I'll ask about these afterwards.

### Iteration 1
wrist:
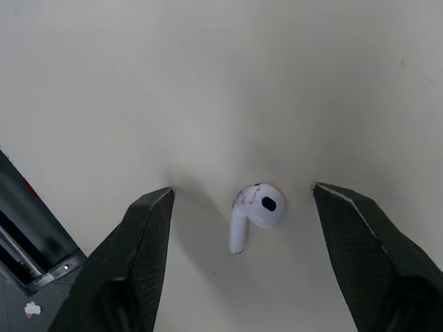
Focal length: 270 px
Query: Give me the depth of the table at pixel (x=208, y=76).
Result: 4 inches.
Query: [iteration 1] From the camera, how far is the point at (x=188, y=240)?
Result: 4 inches.

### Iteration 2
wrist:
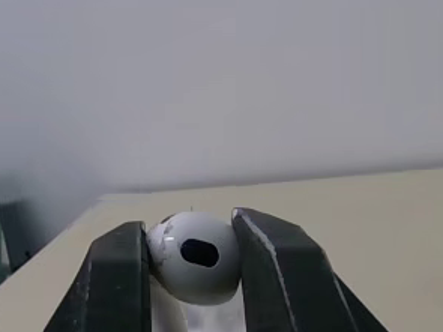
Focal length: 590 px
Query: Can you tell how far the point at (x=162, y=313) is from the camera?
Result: 4 inches.
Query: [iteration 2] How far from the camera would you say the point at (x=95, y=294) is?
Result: 3 inches.
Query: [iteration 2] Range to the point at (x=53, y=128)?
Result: 35 inches.
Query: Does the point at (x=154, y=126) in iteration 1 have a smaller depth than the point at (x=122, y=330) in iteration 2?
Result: No.
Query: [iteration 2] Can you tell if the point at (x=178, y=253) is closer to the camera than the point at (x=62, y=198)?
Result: Yes.
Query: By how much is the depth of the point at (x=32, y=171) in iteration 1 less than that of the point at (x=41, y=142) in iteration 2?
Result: 32 inches.
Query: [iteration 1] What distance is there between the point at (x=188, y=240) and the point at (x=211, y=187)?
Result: 1 inch.
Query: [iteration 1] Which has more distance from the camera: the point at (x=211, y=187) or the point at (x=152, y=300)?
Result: The point at (x=211, y=187).
